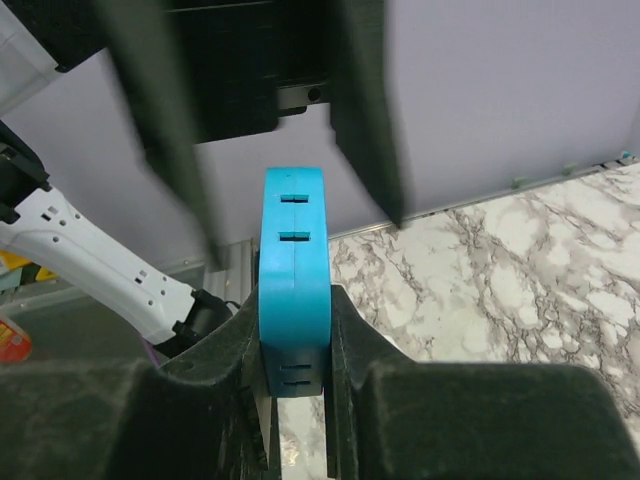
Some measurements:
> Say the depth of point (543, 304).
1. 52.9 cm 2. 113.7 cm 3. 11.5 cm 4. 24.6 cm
1. 52.9 cm
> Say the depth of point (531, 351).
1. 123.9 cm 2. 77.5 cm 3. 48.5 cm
3. 48.5 cm
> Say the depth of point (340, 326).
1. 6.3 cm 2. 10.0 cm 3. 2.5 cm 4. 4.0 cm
2. 10.0 cm
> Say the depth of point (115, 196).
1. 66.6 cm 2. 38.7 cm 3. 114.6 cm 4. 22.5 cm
1. 66.6 cm
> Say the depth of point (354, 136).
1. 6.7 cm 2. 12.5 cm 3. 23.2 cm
2. 12.5 cm
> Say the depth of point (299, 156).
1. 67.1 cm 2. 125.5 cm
1. 67.1 cm
